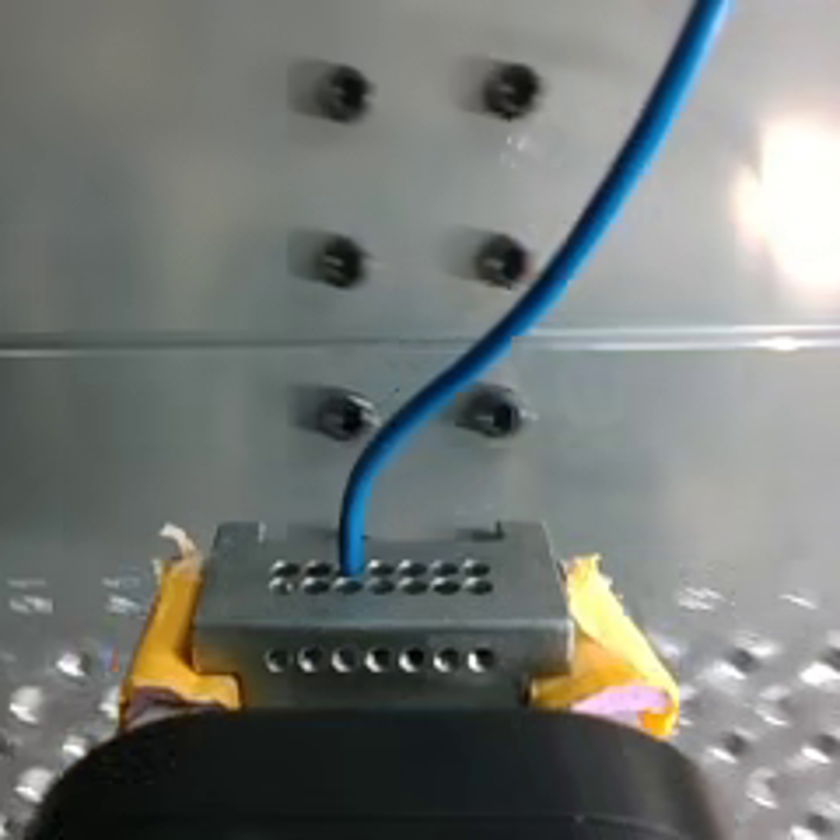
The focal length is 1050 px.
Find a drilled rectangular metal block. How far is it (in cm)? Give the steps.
Location: (435, 631)
Edge pixels: (197, 614), (565, 614)
Size in pixels = 565 − 197 = 368 px
Actual size ≈ 3.9 cm
Distance = focal length × actual size ÷ size in pixels = 1050 × 3.9 ÷ 368 = 11.1 cm
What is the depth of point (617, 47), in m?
0.190
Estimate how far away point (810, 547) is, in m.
0.215
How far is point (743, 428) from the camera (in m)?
0.208
